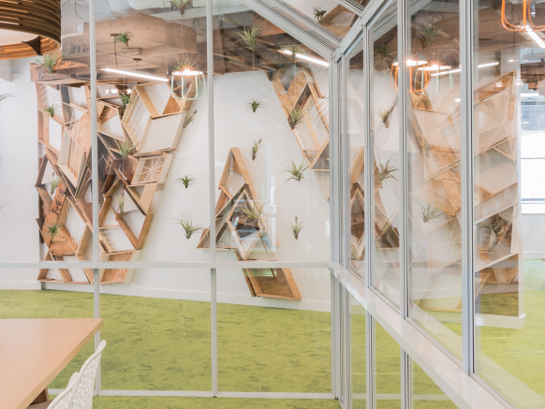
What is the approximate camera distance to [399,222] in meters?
3.77

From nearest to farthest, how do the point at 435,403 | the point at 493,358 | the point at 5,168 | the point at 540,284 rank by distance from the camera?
the point at 540,284, the point at 493,358, the point at 435,403, the point at 5,168

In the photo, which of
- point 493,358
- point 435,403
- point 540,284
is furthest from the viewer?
point 435,403

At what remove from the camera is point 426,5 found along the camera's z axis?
3.22 metres

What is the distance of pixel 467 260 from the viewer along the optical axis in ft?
8.62

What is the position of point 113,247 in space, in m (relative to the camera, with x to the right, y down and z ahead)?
(-1.14, 0.31, 5.83)

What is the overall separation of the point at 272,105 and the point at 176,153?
2.44ft

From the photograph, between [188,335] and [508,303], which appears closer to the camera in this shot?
[508,303]

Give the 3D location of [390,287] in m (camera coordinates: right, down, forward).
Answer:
(0.56, 0.40, 4.04)

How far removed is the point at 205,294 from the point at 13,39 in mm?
2966

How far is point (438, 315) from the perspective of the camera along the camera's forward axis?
10.2ft

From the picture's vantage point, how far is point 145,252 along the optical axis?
586 centimetres

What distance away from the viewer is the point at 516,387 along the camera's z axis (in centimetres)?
222

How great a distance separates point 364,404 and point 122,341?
1956 mm

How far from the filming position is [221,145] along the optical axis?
5.85 meters

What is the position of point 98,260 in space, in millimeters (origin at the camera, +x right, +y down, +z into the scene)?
(-1246, 403, 5821)

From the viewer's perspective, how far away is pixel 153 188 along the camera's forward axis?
5.85 m

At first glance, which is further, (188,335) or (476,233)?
(188,335)

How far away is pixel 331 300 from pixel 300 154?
104 centimetres

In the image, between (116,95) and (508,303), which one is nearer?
(508,303)

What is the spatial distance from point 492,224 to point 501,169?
0.17 meters

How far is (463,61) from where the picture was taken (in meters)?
2.70

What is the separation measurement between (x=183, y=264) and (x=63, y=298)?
91 centimetres
